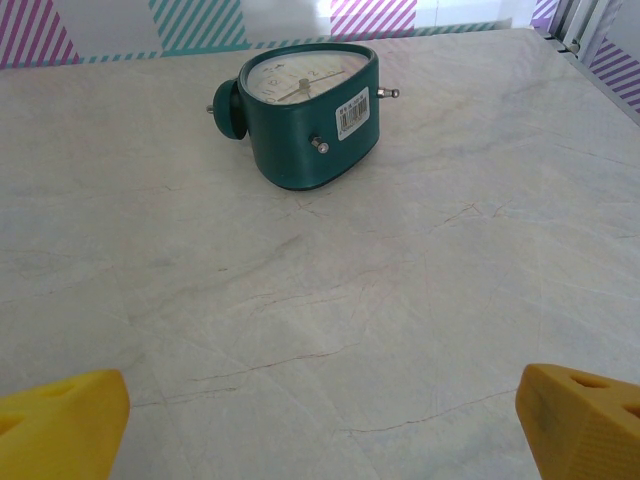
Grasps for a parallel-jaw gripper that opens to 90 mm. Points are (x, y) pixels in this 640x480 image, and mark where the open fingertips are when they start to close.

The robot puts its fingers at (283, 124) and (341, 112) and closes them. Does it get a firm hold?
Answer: No

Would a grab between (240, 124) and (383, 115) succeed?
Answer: Yes

